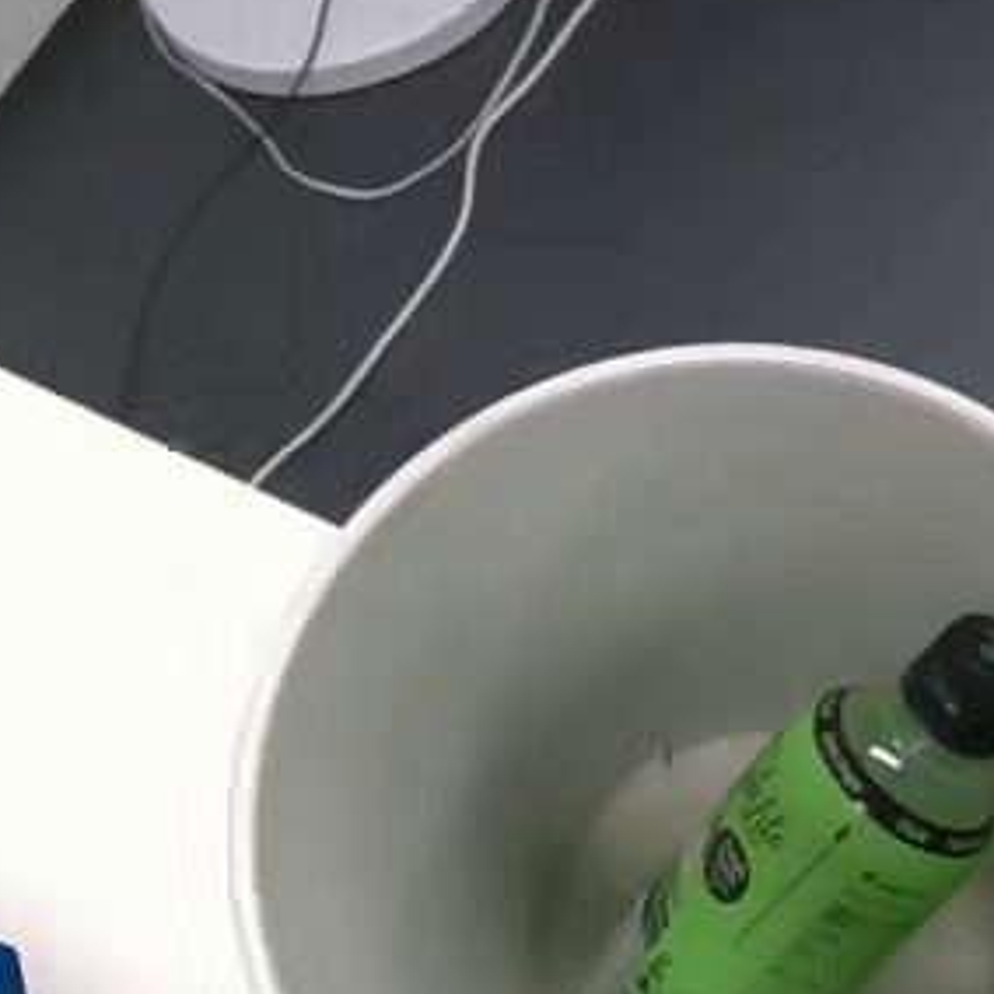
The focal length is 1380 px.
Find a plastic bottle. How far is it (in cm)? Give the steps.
Location: (789, 894)
Edge pixels: (725, 797), (886, 958)
Size in pixels = sqrt((886 - 725)**2 + (958 - 797)**2) = 228 px
Physical size ~ 6.0 cm
Depth = focal length * physical size / size in pixels = 1380 * 6.0 / 228 = 36.3 cm
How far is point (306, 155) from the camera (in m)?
1.662
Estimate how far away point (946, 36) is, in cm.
153.0
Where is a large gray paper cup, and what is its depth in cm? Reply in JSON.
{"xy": [386, 635], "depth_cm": 34.8}
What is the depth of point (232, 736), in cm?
56.3
